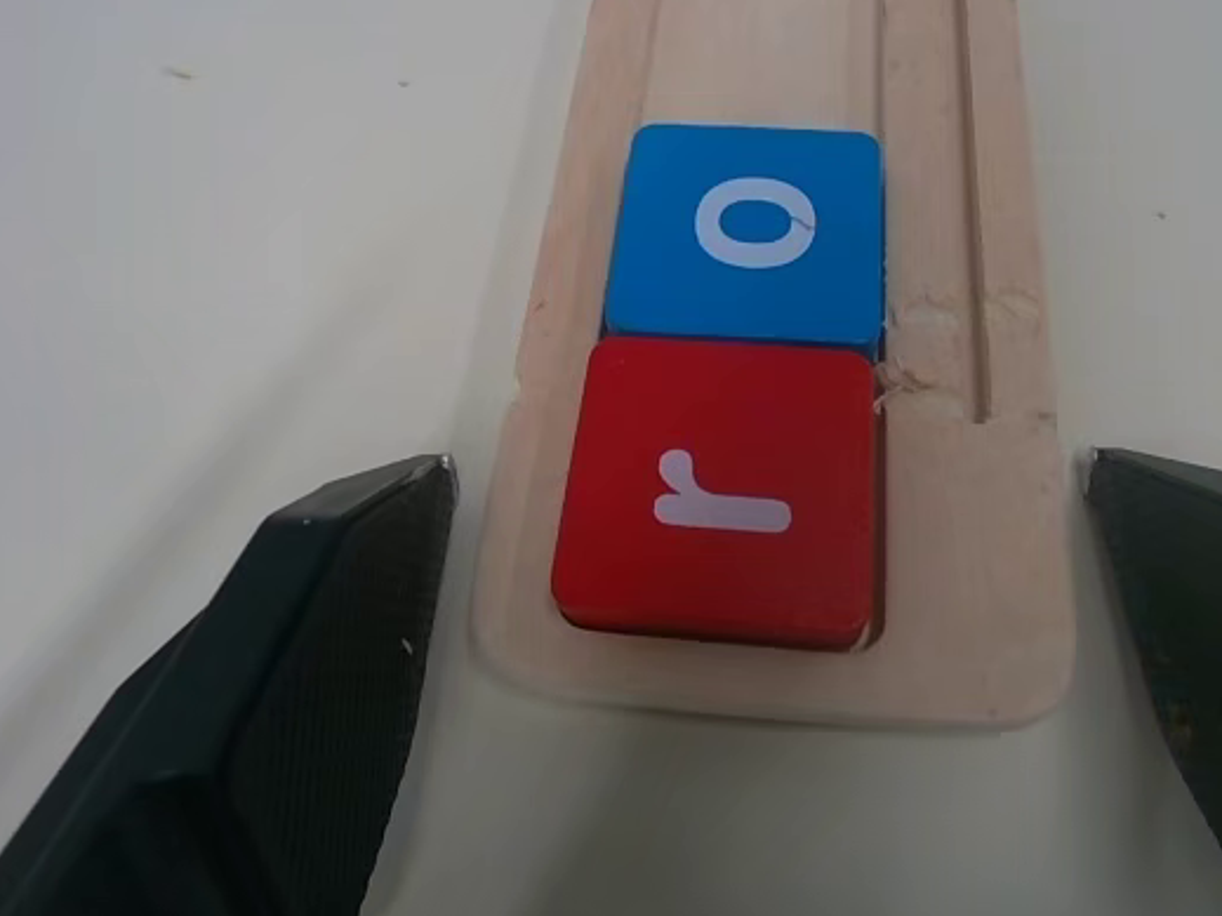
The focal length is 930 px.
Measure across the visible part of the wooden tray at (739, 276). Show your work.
Real size ≈ 6.0 cm
Edge pixels: (535, 276), (1041, 276)
Size in the image = 1041 − 535 = 506 px
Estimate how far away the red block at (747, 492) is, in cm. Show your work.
Real size ≈ 2.8 cm
Edge pixels: (571, 480), (871, 502)
Size in the image = √((871 − 571)² + (502 − 480)²) = 301 px
Distance from the camera = focal length × real size ÷ size in the image = 930 × 2.8 ÷ 301 = 8.7 cm
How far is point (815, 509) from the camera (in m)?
0.085
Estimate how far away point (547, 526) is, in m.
0.096
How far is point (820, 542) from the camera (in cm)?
8.4
